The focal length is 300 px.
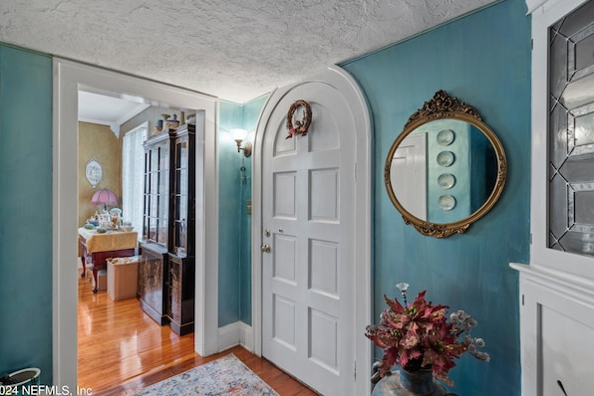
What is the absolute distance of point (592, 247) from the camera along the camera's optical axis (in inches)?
40.8

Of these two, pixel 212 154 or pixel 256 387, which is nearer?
pixel 256 387

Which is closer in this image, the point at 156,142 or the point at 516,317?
the point at 516,317

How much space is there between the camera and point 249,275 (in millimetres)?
2767

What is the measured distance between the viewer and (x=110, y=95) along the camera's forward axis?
2.22 meters

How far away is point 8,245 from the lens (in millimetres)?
1805

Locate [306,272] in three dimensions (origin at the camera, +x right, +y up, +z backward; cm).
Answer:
(7, -55, -223)

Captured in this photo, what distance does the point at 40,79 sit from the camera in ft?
6.24

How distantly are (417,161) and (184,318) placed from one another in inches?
103

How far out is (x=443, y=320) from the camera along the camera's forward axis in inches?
47.1

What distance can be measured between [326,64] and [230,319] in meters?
2.31

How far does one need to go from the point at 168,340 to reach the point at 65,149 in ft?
6.34

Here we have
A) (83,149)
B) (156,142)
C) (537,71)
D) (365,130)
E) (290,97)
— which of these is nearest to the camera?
(537,71)

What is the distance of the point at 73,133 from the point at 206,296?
1.58 metres

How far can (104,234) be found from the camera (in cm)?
428

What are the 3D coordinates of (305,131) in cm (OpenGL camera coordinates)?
(6, 48, -221)

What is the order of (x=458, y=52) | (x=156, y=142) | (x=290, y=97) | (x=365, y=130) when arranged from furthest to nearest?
(x=156, y=142)
(x=290, y=97)
(x=365, y=130)
(x=458, y=52)

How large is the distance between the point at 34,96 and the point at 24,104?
0.08 metres

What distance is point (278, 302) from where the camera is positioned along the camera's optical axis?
2.48 metres

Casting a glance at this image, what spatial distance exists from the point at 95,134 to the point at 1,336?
4918mm

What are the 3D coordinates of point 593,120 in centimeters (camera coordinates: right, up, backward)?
(102, 27, -103)

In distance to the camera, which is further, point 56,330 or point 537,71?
point 56,330

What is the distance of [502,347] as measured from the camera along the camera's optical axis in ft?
4.40
